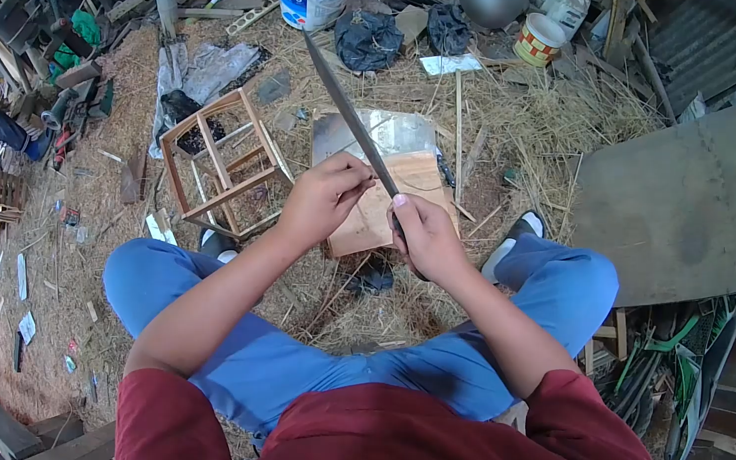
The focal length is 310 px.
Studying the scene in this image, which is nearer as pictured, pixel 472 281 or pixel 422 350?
pixel 472 281

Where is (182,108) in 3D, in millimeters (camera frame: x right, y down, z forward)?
(-602, -396, 804)

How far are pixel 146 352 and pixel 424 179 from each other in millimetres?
635

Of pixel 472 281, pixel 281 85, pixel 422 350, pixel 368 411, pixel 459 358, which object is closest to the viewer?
pixel 368 411

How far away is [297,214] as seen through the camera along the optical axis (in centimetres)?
35.1

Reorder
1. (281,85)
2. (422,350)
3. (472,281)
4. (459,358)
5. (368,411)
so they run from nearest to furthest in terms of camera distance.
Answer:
(368,411) → (472,281) → (459,358) → (422,350) → (281,85)

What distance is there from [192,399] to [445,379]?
35.7cm

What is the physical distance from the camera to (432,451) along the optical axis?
20.4cm

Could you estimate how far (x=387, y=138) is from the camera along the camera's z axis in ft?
2.351

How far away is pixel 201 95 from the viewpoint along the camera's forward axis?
85.9 cm

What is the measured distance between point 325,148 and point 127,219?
2.539 ft

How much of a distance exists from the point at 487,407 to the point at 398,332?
45.9 centimetres

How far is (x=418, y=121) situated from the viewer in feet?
2.434

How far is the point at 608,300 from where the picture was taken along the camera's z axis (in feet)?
1.211

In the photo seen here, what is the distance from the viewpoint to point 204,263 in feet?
1.652

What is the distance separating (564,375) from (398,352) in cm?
29.2

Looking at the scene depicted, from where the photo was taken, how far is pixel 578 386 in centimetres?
26.6

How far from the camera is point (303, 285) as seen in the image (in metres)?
0.832

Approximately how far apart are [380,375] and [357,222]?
1.049ft

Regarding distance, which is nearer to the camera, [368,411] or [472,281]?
[368,411]

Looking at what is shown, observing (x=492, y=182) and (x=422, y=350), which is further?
(x=492, y=182)

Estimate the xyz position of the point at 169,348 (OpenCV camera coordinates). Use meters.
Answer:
(-0.225, 0.139, 0.276)

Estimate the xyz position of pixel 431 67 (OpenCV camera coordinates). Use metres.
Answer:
(0.228, -0.565, 0.943)
